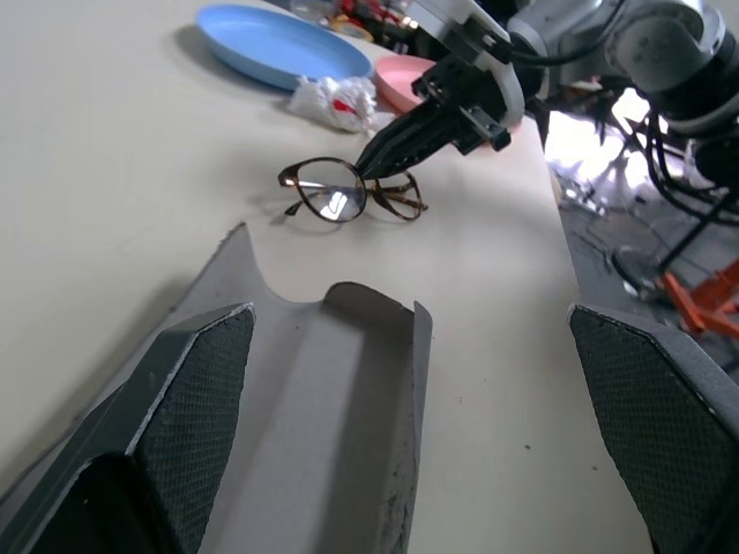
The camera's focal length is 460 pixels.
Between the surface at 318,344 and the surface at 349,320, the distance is 2.6 centimeters.
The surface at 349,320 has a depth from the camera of 24.9 centimeters.
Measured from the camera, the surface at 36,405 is 16.6 centimeters away.
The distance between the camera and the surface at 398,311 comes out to 26.0 centimeters.
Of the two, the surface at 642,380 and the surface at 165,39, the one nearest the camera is the surface at 642,380.
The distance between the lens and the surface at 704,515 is 6.1 centimeters.
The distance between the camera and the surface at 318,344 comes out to 23.0 centimeters.
